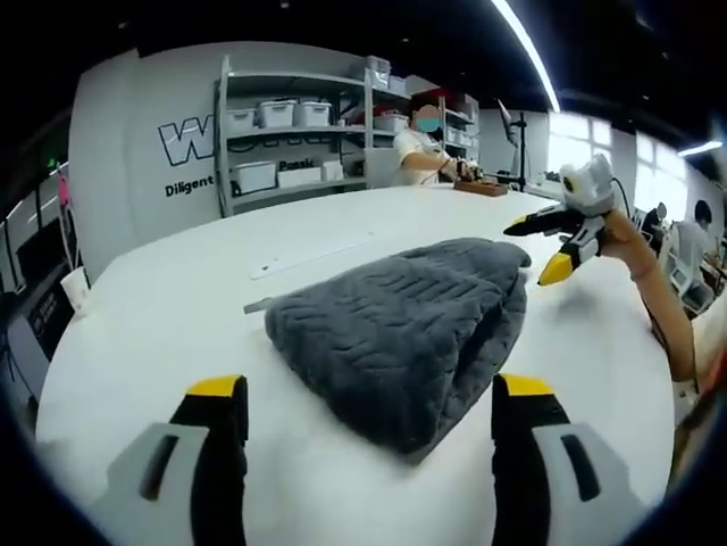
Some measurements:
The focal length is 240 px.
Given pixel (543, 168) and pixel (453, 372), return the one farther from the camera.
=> Pixel (543, 168).
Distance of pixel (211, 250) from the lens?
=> 45.2 centimetres.
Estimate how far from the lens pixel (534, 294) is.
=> 26.7 centimetres.
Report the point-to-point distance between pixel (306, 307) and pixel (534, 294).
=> 28.5 centimetres.
